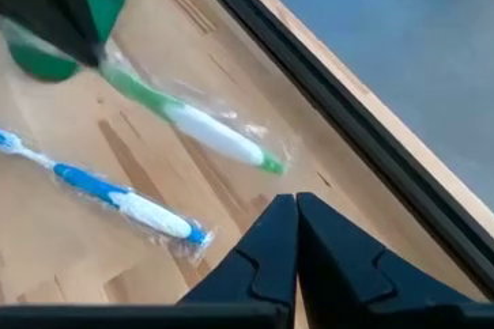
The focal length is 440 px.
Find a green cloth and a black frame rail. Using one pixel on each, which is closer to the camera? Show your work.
Green cloth: pixel (52, 67), depth ≈ 34.7 cm
Black frame rail: pixel (490, 267), depth ≈ 25.1 cm
Comparison: 25.1 < 34.7
Answer: black frame rail
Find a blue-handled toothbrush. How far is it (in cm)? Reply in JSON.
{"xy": [121, 199], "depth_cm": 28.6}
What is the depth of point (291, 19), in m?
0.378
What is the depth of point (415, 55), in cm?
148.4
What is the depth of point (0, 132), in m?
0.312
